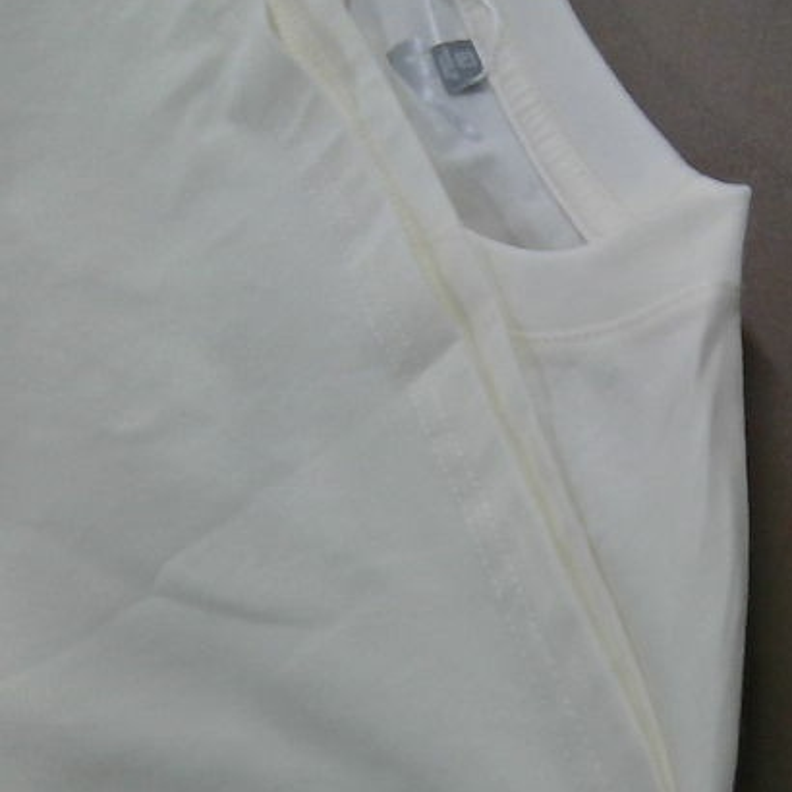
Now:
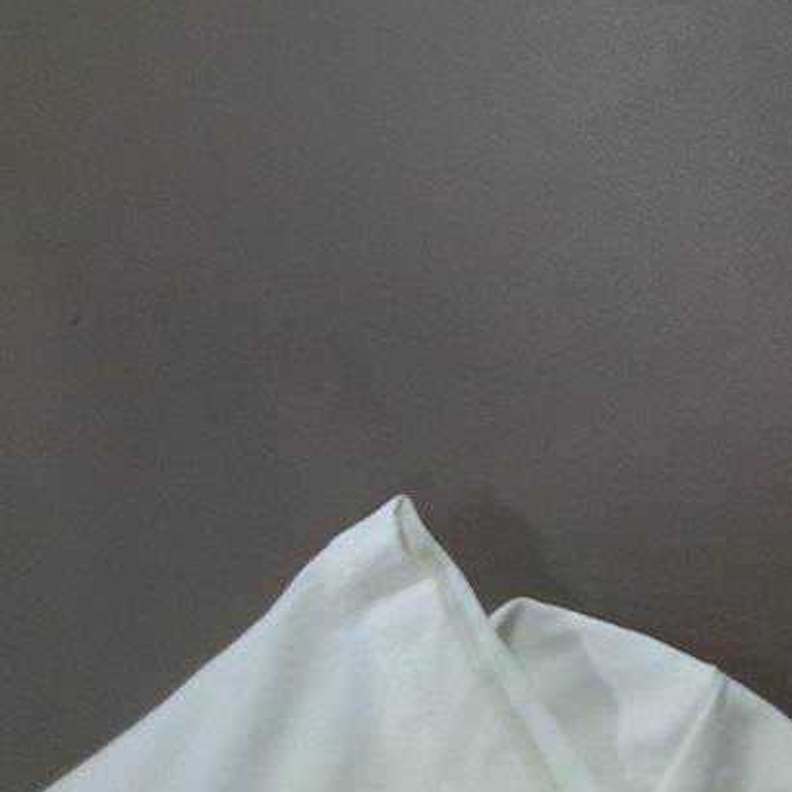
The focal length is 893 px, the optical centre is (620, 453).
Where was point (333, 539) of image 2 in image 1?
out of view
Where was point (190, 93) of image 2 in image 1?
out of view
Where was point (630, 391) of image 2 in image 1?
out of view
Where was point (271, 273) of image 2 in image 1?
out of view
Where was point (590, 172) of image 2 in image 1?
out of view
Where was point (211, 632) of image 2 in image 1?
out of view
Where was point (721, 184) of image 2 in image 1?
out of view
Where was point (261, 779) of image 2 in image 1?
out of view
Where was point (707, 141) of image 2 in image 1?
out of view
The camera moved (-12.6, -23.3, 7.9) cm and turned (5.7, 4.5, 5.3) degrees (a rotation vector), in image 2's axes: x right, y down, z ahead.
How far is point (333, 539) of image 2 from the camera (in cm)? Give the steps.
In image 1: out of view, so can't triangulate
Depth by eye ≈ 20.5 cm
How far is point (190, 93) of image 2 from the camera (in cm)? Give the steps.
In image 1: out of view, so can't triangulate
Depth by eye ≈ 23.2 cm
